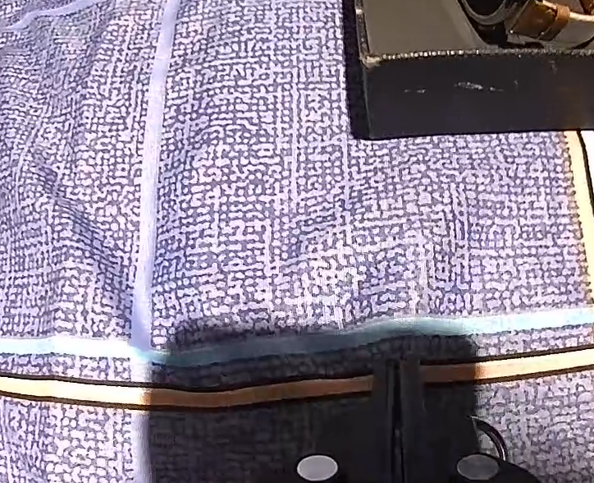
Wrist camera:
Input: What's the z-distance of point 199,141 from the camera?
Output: 16.5 cm
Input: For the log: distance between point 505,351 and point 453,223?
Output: 4.2 cm
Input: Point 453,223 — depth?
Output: 14.7 cm
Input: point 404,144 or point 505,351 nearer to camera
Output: point 505,351
